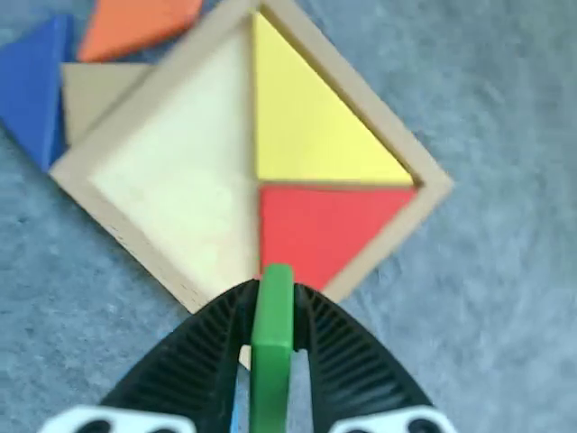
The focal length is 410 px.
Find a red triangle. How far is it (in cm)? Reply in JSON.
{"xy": [315, 226], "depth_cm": 17.3}
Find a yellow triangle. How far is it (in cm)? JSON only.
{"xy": [306, 127], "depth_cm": 17.1}
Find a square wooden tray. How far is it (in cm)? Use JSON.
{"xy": [180, 180], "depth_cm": 17.0}
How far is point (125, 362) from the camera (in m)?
0.175
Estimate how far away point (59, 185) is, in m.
0.168
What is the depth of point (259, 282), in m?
0.121
